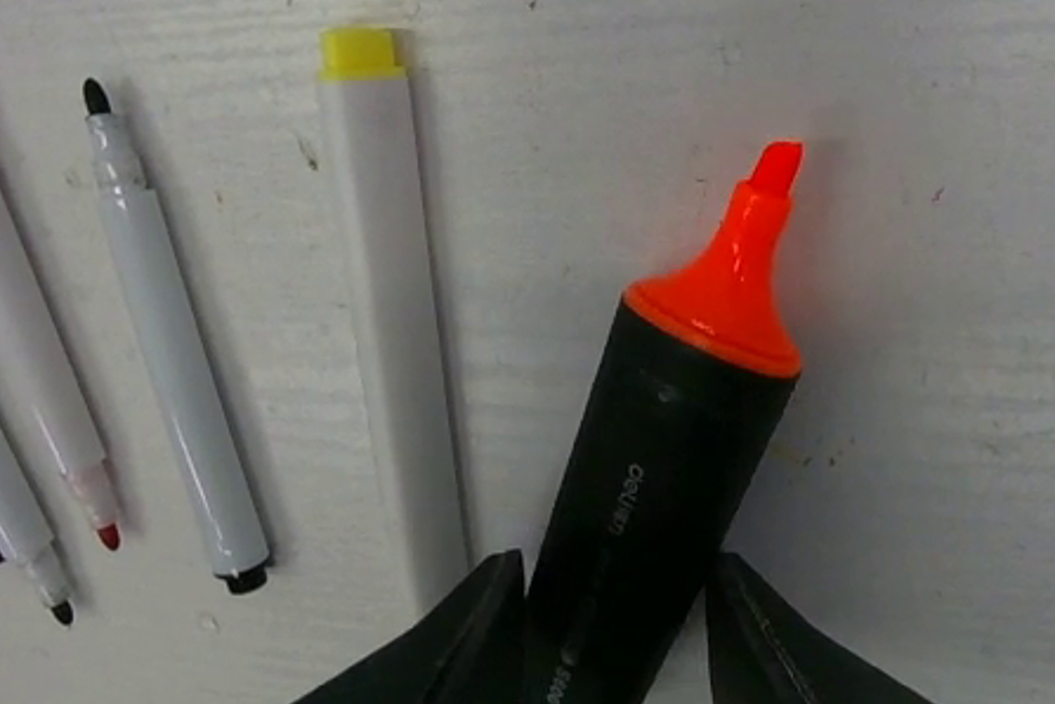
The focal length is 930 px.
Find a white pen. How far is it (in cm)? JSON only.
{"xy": [133, 216], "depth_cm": 14.6}
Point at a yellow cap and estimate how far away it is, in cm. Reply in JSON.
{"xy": [357, 53], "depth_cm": 12.7}
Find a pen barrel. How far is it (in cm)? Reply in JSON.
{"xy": [678, 424], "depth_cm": 12.7}
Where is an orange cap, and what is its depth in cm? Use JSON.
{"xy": [713, 305], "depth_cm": 12.3}
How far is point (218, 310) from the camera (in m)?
0.153
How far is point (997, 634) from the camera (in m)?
0.146
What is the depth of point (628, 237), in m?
0.136
